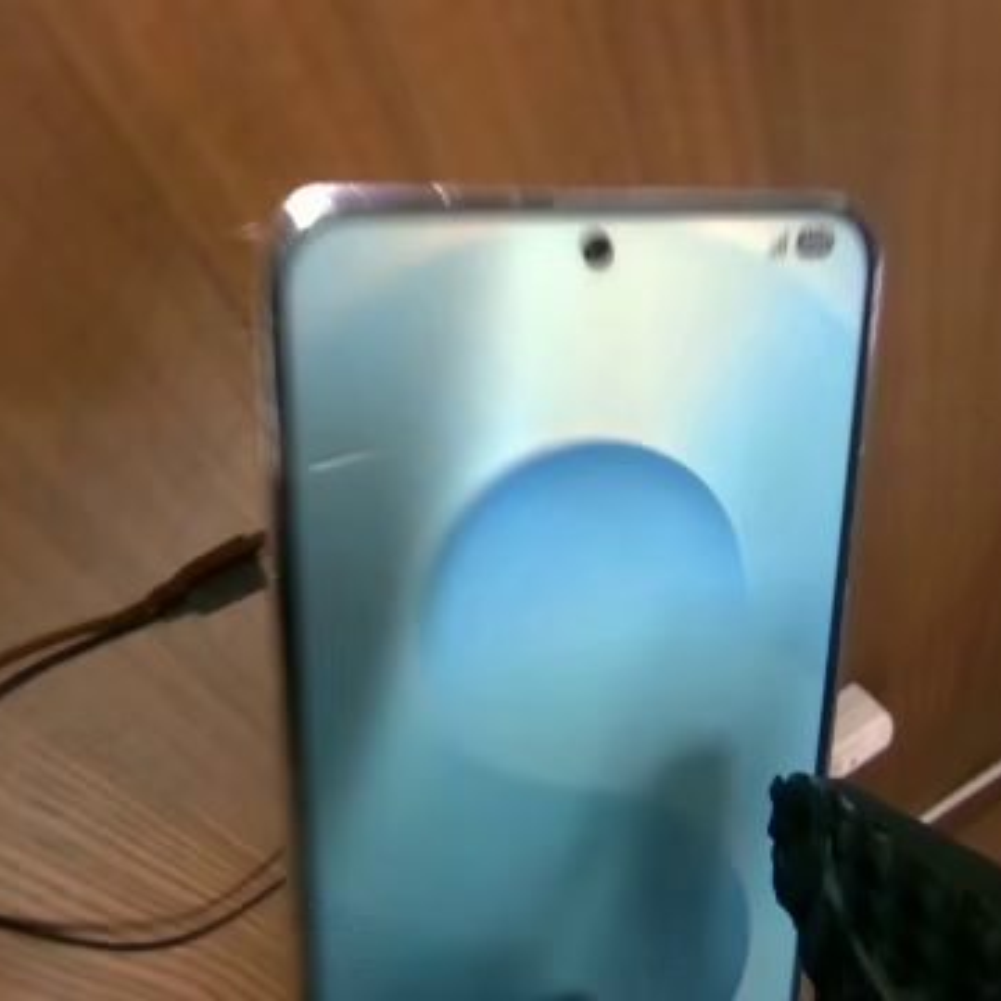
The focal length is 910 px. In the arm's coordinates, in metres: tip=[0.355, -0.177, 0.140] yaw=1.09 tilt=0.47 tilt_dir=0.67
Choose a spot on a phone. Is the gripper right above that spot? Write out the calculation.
Phone: pixel (571, 362)
Going straight down, the gripper lands at: (93, 286)
Gap right in the image: about 0.032 m
Gap up in the image: about 0.038 m, after correcting for the viewing angle (in raw pixels, the point is below the landing spot)
Image right, in the arm's axes = (cos(yaw), sin(yaw)) = (cos(1.09), sin(1.09)) = (0.462, 0.887)
Image up, in the arm's axes = (-sin(yaw), cos(yaw)) = (-0.887, 0.462)
Move = gap right * image right + gap up * image up = 0.032 * (0.462, 0.887) + 0.038 * (-0.887, 0.462) = (-0.019, 0.046) m
Goal = tip + move = (0.355, -0.177) + (-0.019, 0.046) = (0.336, -0.131) m
Length of the move = sqrt((-0.019)^2 + 0.046^2) = 0.050 m
Lined up (within 0.02 m)? 0.050 >= 0.02, so no
